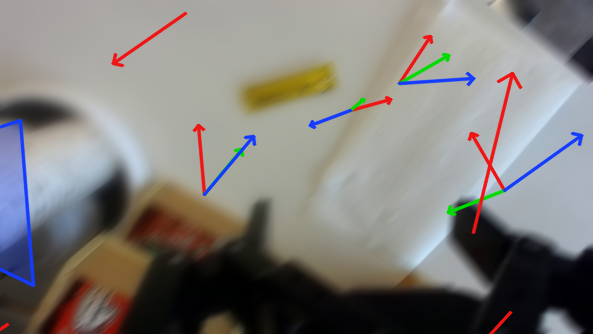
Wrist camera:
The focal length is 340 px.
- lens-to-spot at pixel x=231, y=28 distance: 377 mm.
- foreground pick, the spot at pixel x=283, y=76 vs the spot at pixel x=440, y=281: The spot at pixel x=283, y=76.
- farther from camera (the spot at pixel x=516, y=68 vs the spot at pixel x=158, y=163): The spot at pixel x=158, y=163.
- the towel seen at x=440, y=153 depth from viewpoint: 395 mm.
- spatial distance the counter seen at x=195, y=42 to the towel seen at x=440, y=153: 310 mm.
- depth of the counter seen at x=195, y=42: 387 mm.
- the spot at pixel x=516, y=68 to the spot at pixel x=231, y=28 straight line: 306 mm.
